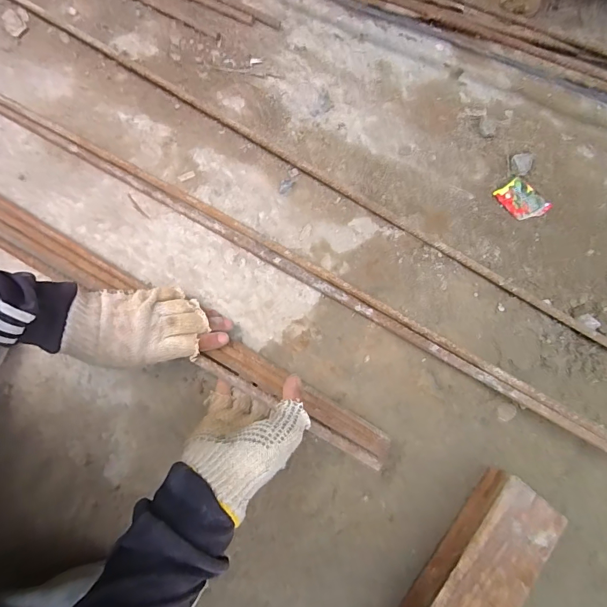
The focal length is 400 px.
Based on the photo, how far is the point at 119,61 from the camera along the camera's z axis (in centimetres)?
62.5

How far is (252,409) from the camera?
1.427 ft

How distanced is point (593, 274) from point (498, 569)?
387mm

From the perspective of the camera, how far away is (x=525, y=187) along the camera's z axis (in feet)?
1.88

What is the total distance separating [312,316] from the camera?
0.51m

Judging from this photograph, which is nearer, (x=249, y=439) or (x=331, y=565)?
(x=249, y=439)

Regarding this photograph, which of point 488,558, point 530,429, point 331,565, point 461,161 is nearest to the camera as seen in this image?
point 488,558

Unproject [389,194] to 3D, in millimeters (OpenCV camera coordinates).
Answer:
(119, -151, 558)

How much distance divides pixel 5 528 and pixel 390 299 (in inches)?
21.14

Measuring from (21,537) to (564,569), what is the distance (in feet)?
2.08

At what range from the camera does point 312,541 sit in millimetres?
457

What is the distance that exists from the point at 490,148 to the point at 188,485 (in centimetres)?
58.9

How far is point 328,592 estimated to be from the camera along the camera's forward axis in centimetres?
44.6

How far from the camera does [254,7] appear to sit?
66.1 cm

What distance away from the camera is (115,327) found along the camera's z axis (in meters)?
0.42

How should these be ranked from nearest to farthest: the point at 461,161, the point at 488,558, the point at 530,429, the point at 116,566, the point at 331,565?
the point at 116,566 → the point at 488,558 → the point at 331,565 → the point at 530,429 → the point at 461,161

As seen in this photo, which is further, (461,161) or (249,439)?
(461,161)

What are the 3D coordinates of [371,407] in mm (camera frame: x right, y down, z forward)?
(82, 125, 485)

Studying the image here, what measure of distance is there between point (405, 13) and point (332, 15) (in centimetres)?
11.8

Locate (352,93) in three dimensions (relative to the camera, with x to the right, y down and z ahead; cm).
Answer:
(7.4, -32.3, 61.7)

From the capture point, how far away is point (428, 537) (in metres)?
0.46

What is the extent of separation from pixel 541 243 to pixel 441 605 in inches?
17.94

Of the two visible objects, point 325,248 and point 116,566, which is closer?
point 116,566
